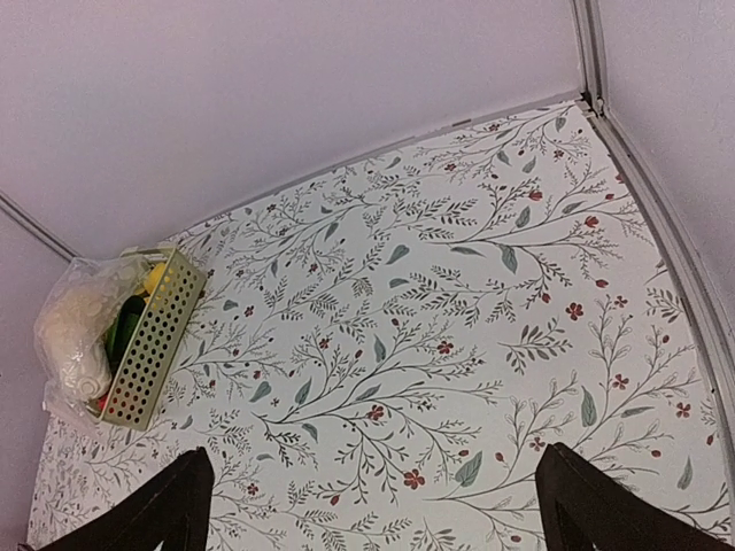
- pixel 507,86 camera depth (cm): 50.0
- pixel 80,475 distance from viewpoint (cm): 49.4
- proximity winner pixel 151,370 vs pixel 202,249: pixel 151,370
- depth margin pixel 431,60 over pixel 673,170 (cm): 15.3
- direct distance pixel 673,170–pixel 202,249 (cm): 71.4
